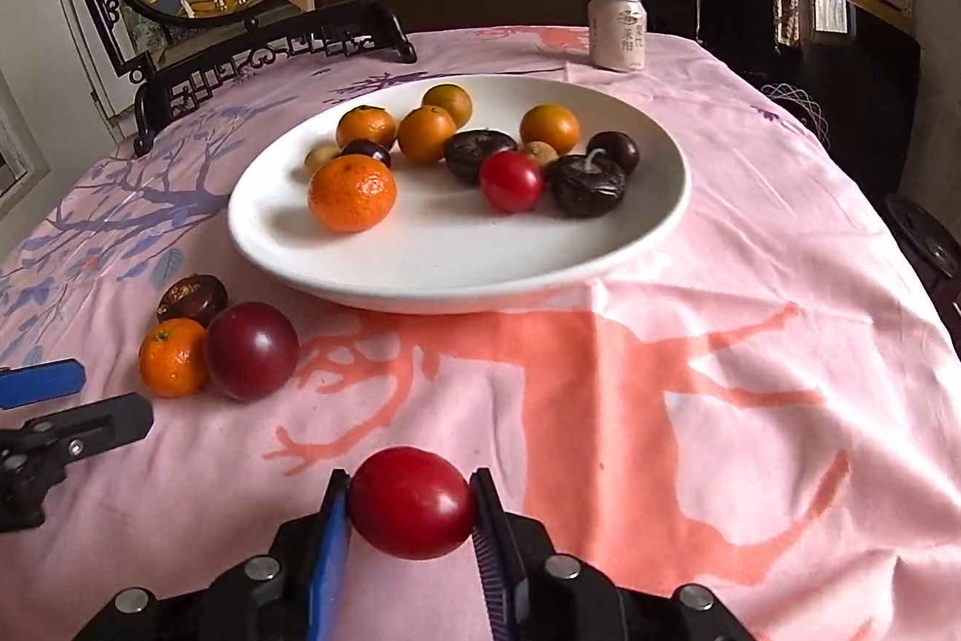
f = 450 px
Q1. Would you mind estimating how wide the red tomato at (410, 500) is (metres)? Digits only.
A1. 0.031

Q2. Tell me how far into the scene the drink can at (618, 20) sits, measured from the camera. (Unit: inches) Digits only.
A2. 12.8

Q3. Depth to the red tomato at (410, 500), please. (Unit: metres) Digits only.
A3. 0.102

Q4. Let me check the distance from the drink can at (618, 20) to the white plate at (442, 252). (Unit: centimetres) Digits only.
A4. 37.8

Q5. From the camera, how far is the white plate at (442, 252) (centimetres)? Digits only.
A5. 20.9

